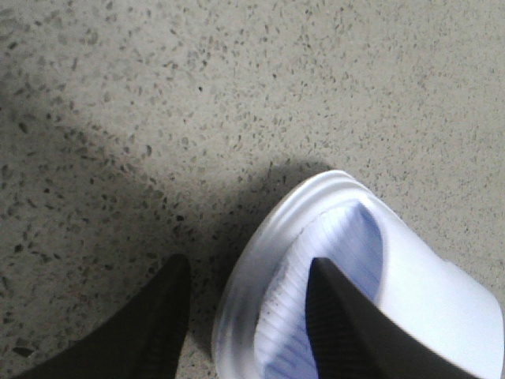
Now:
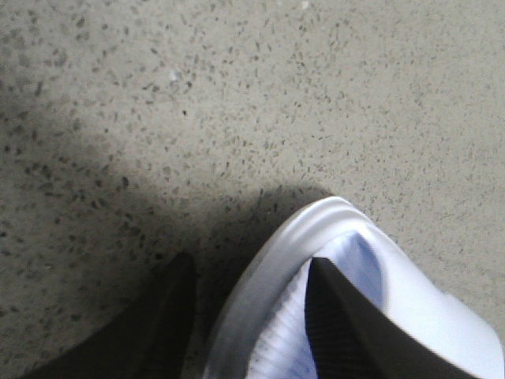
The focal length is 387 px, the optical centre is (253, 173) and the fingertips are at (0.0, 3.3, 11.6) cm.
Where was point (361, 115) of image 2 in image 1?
[365, 95]
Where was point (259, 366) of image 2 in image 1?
[266, 331]
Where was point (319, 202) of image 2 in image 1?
[323, 174]
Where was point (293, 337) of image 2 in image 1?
[296, 306]
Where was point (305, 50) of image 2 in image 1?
[311, 33]
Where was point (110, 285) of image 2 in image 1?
[138, 240]
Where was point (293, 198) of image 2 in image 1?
[301, 171]
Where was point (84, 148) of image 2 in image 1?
[113, 118]
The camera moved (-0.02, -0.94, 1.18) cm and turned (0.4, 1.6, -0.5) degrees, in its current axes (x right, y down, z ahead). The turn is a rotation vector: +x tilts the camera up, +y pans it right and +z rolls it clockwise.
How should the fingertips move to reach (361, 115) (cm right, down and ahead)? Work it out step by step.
Match in image 1: (365, 95)
Lens distortion: small
Without the rotation = (365, 95) rotated by (-0.4, -1.6, 0.5) degrees = (354, 99)
Disparity in y = 99 - 115 = -16 px
Pixels from centre = 99 - 173 = -74 px
Depth = (focal length · move down - pixels from centre · move ahead) / disparity = (387 · (-0.94) - (-74) · 1.18) / (-16) = (-363.78 - (-87.32)) / (-16) = -276.46 / (-16) = 17.3 cm
Right of the camera = (x - centre x) · depth / focal length = (361 - 253) · 17.3 / 387 = 4.8 cm
Down from the camera = (y - centre y) · depth / focal length = (115 - 173) · 17.3 / 387 = -2.6 cm
From the fingertips = (right, down, depth) - fingertips = (4.8, -2.6, 17.3) - (0.0, 3.3, 11.6) = (4.8, -5.9, 5.7) cm
Between the fingers? no
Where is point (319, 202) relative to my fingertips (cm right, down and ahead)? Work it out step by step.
Match in image 1: (323, 174)
Lens distortion: small
Without the rotation = (323, 174) rotated by (-0.4, -1.6, 0.5) degrees = (312, 177)
Disparity in y = 177 - 202 = -25 px
Pixels from centre = 177 - 173 = 4 px
Depth = (focal length · move down - pixels from centre · move ahead) / disparity = (387 · (-0.94) - 4 · 1.18) / (-25) = (-363.78 - 4.72) / (-25) = -368.5 / (-25) = 14.7 cm
Right of the camera = (x - centre x) · depth / focal length = (319 - 253) · 14.7 / 387 = 2.5 cm
Down from the camera = (y - centre y) · depth / focal length = (202 - 173) · 14.7 / 387 = 1.1 cm
From the fingertips = (right, down, depth) - fingertips = (2.5, 1.1, 14.7) - (0.0, 3.3, 11.6) = (2.5, -2.2, 3.1) cm
Between the fingers? no
